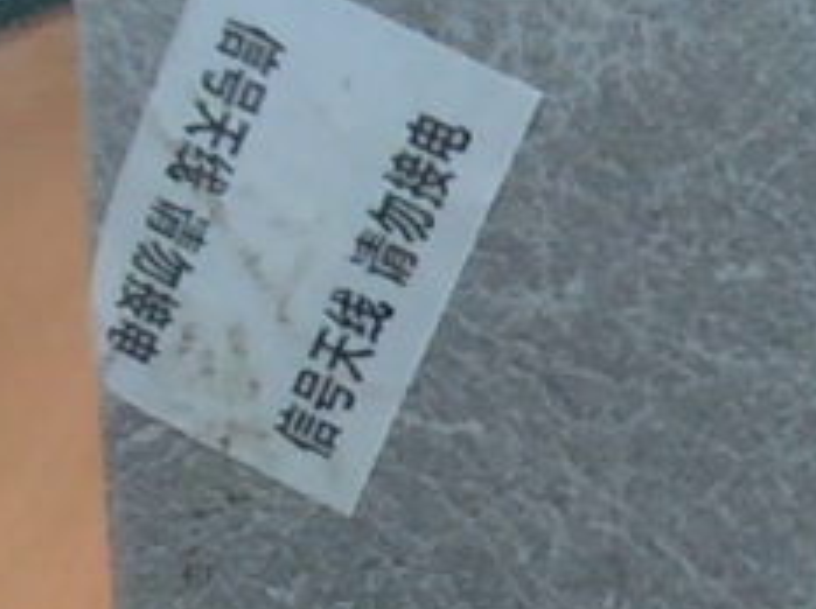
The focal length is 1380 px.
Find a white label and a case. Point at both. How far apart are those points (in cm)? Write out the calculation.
White label: at (316, 218), depth ~ 7.2 cm
Case: at (667, 603), depth ~ 7.3 cm
Difference in the image plane ~ 2.7 cm
Depth difference = 7.3 - 7.2 = 0.1 cm
Straight-line distance = sqrt(difference in the image plane**2 + depth difference**2) = sqrt(2.7**2 + 0.1**2) = 2.7 cm
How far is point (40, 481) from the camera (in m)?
0.435
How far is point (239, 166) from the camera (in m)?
0.072
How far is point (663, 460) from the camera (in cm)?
7.2
